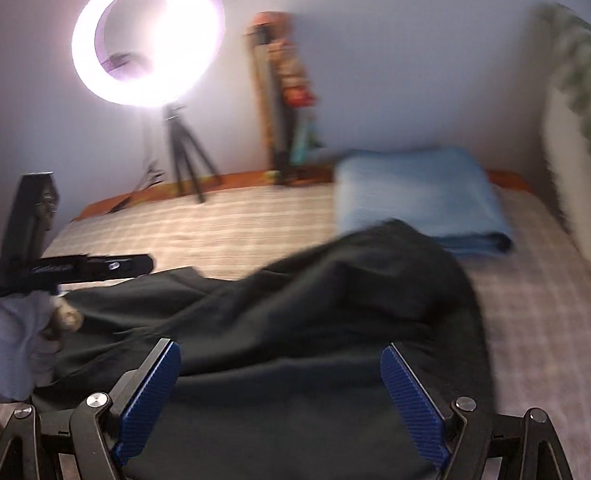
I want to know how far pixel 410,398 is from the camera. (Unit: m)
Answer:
0.077 metres
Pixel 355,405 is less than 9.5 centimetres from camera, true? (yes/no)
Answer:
No
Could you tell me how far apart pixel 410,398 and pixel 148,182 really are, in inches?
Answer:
28.2 inches
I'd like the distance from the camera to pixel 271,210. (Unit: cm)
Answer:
48.0 centimetres
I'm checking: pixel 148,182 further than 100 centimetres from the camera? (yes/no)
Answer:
No
